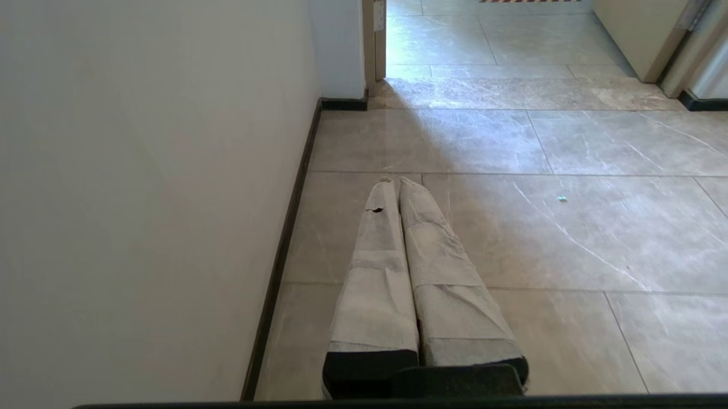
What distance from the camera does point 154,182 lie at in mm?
427

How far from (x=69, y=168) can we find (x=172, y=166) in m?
0.152

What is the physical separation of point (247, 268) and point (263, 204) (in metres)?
0.149

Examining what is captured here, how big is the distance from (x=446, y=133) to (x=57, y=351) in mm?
1215

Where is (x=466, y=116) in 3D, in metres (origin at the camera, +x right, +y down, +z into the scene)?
(0.379, -0.348, 1.391)

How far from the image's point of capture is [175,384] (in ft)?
1.573

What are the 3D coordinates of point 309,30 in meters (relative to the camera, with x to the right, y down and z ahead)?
(-0.181, -0.579, 1.196)

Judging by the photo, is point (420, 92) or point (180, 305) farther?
point (420, 92)

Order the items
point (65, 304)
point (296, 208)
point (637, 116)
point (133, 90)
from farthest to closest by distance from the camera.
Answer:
point (637, 116) > point (296, 208) > point (133, 90) > point (65, 304)

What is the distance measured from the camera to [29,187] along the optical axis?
27.7 centimetres

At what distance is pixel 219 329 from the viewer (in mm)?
606

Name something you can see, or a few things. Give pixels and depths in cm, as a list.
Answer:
- wall (141,198): 40.7 cm

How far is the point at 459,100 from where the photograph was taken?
1.471 meters

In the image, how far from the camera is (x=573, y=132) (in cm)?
130.4

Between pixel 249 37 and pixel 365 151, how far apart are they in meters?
0.617

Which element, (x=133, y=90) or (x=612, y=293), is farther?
(x=612, y=293)

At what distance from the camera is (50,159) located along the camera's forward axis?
0.964ft

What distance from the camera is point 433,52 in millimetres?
1788
